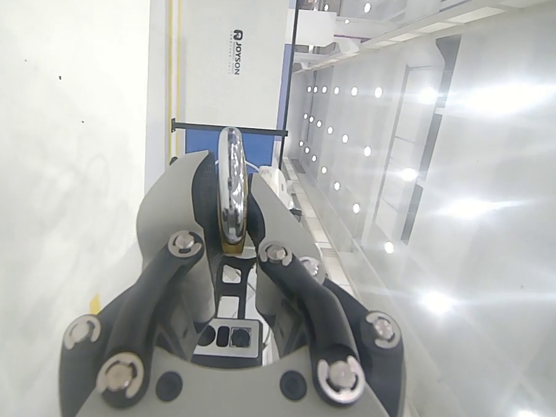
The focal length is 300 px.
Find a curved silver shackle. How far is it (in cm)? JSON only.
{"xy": [233, 177], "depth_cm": 10.7}
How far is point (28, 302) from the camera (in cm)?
24.7
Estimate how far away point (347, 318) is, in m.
0.076
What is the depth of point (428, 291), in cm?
441.3
